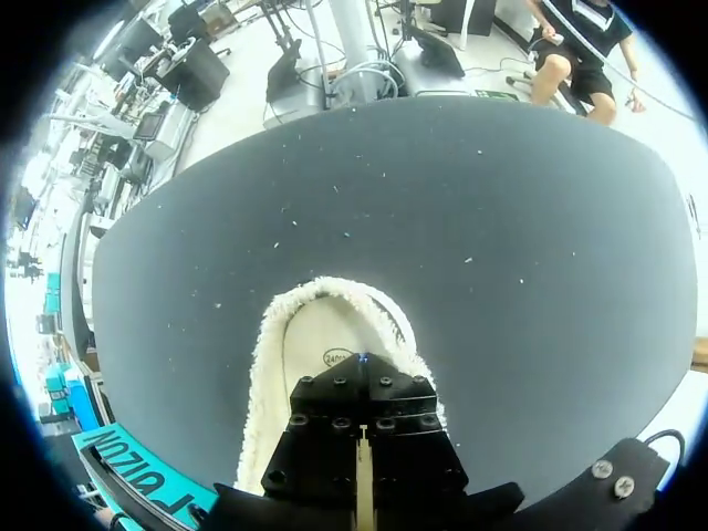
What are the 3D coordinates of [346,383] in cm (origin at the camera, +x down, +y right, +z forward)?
(4.6, -0.2, 8.5)

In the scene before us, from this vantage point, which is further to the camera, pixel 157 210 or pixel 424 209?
pixel 157 210

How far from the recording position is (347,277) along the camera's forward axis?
15.0cm

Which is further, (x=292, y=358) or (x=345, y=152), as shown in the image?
(x=345, y=152)

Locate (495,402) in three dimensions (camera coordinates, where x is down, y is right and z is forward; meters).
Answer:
(0.088, 0.092, 0.113)

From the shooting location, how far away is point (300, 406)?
0.247 feet

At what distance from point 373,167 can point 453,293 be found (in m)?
0.104

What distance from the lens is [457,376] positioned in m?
0.123

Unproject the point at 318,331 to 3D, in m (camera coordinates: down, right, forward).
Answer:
(0.034, -0.019, 0.120)

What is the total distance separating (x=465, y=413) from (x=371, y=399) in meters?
0.092

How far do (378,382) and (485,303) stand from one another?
0.086m

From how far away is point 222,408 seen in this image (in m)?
0.153

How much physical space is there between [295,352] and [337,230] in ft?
0.274

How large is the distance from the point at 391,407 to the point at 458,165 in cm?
15.8

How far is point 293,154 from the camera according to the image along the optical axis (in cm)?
18.2

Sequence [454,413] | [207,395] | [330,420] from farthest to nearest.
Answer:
1. [207,395]
2. [454,413]
3. [330,420]

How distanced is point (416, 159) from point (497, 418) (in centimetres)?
19.1

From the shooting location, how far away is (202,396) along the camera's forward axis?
15.9 centimetres

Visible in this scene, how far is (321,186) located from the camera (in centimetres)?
16.8

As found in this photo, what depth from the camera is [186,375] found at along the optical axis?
0.168m

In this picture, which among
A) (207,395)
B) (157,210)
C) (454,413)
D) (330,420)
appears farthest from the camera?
(157,210)

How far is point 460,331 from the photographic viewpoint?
12.8cm
